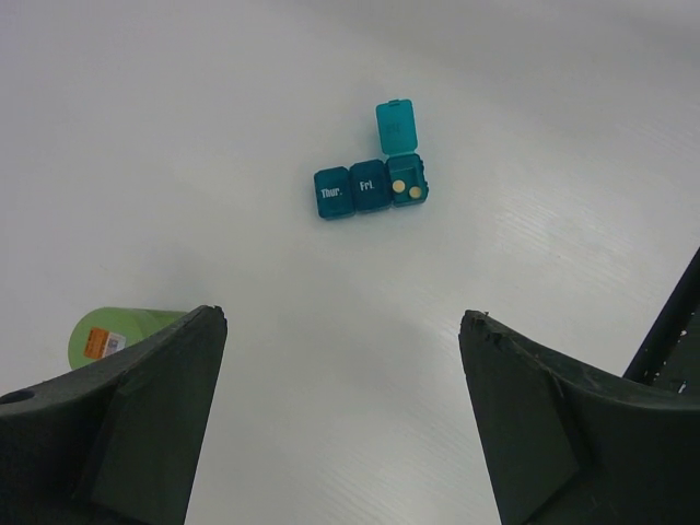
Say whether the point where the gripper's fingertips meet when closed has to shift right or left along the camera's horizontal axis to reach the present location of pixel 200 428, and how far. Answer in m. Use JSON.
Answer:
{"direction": "left", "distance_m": 0.041}

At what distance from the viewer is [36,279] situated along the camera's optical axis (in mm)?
382

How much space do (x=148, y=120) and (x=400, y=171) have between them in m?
0.239

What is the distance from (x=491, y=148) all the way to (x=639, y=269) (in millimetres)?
147

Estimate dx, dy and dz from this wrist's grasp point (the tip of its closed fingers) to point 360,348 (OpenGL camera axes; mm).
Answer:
(11, -48, -192)

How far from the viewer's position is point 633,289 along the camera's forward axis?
324 mm

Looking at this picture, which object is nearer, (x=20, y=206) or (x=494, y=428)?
(x=494, y=428)

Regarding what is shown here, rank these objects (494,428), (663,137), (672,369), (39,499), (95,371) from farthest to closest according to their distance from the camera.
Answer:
(663,137) > (672,369) > (494,428) > (95,371) > (39,499)

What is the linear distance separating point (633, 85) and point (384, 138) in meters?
0.210

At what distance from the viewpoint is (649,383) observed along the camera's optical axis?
1.029 feet

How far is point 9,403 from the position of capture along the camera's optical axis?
0.069 meters

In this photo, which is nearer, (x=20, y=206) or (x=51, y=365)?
(x=51, y=365)

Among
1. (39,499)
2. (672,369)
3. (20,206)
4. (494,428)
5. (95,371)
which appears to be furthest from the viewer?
(20,206)

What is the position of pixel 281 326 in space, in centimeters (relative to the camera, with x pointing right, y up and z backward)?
(-5.6, -5.0, -35.0)

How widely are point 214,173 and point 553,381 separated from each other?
0.348 m

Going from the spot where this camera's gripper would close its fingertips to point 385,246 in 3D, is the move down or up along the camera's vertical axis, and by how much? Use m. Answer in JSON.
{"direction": "up", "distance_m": 0.033}

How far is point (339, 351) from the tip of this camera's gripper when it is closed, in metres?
0.200

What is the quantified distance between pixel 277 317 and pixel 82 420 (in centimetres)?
28.3

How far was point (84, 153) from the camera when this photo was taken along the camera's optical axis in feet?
1.293

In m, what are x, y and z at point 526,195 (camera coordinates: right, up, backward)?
(0.141, 0.056, -0.343)

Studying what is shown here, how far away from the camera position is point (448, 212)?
348 millimetres

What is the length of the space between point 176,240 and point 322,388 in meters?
0.178

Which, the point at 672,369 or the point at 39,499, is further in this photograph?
the point at 672,369

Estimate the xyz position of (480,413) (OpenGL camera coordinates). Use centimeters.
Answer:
(3.9, -4.4, -12.7)

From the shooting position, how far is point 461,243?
13.53 inches

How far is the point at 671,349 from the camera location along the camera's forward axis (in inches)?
12.42

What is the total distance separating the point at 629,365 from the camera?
1.041ft
